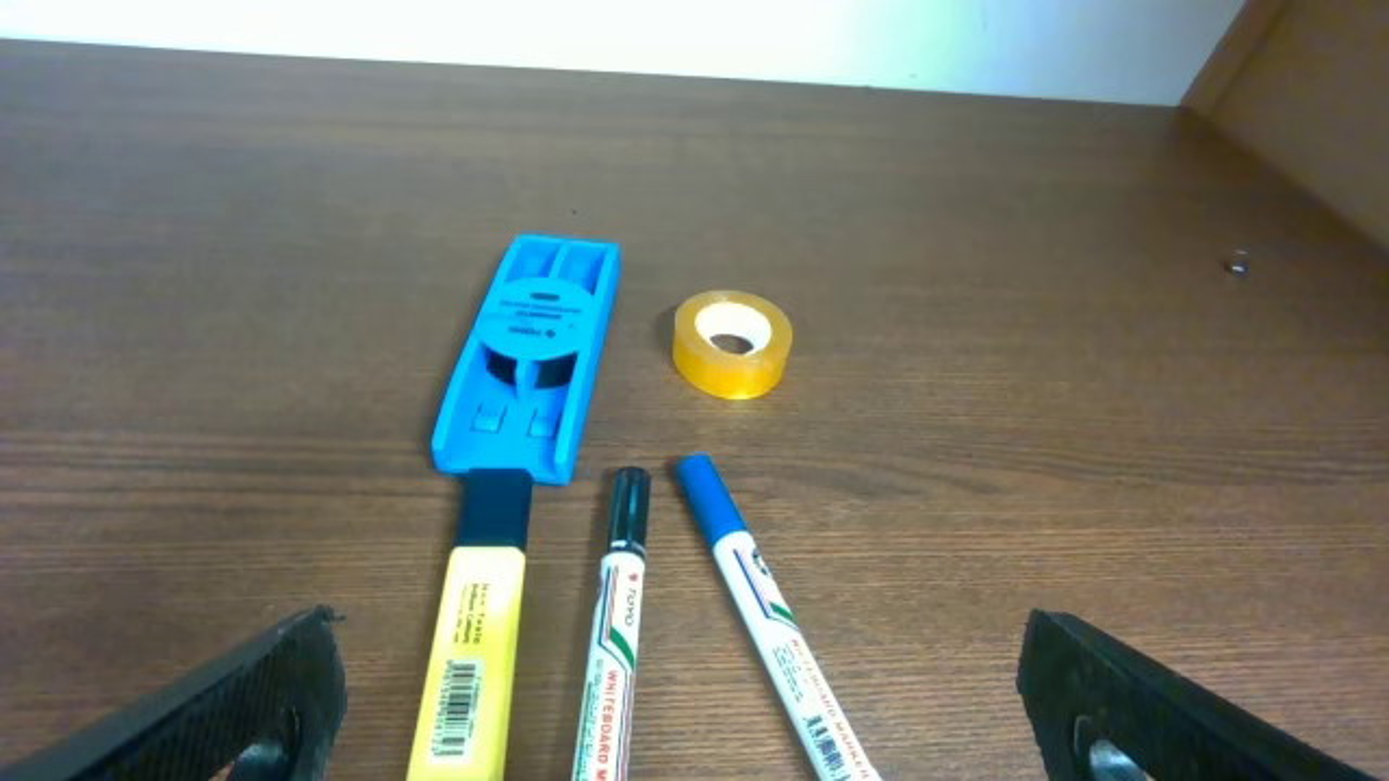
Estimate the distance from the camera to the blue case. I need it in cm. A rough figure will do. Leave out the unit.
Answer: 29
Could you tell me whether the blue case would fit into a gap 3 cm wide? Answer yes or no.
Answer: no
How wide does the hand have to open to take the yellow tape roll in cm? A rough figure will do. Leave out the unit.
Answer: 5
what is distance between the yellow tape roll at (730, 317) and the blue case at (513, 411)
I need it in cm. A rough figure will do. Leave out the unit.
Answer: 11
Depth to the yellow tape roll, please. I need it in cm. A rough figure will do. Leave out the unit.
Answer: 34
